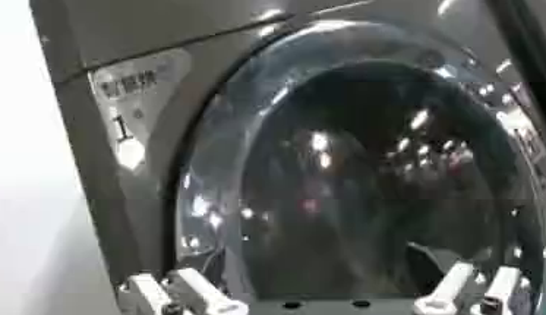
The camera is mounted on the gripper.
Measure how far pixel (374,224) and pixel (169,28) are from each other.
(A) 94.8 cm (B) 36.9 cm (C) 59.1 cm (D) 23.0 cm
B
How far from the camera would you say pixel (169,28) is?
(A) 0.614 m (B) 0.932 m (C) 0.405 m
A
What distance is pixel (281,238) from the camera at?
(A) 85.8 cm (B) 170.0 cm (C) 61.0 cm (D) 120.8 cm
C
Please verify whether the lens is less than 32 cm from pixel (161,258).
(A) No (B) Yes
A
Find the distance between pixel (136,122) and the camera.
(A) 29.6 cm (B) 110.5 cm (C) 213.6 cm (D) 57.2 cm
D
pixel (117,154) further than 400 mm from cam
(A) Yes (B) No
A
